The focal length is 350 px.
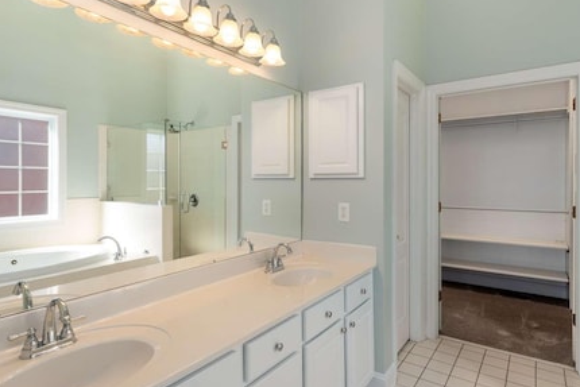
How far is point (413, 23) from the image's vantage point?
105 inches

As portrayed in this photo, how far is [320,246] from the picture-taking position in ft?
7.88

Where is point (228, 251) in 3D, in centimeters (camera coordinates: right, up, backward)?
(-34, -31, -192)

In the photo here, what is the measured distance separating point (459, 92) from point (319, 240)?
165cm

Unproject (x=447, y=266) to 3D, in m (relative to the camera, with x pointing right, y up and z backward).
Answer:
(1.83, -0.85, -4.25)

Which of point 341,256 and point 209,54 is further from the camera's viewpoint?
point 341,256

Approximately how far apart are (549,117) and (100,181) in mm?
4281

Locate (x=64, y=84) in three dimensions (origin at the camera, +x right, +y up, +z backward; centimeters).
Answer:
(-84, 40, -125)

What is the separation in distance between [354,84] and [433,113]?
3.36 ft

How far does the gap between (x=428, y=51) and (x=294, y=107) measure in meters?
1.35

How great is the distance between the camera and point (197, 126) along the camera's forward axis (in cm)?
175

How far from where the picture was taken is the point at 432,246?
294cm

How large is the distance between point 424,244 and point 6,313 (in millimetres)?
2719

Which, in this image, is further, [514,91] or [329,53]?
[514,91]

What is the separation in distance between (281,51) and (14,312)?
1.95 metres

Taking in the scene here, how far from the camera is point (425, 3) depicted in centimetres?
293

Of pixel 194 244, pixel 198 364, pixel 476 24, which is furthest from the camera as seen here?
pixel 476 24

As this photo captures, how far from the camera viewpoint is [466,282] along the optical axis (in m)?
4.44

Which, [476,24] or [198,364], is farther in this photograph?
[476,24]

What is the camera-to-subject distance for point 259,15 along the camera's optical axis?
83.2 inches

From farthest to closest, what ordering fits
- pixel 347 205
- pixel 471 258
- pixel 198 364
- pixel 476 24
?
pixel 471 258 → pixel 476 24 → pixel 347 205 → pixel 198 364

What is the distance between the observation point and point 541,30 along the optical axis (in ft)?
8.34

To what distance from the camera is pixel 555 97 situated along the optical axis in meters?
3.63
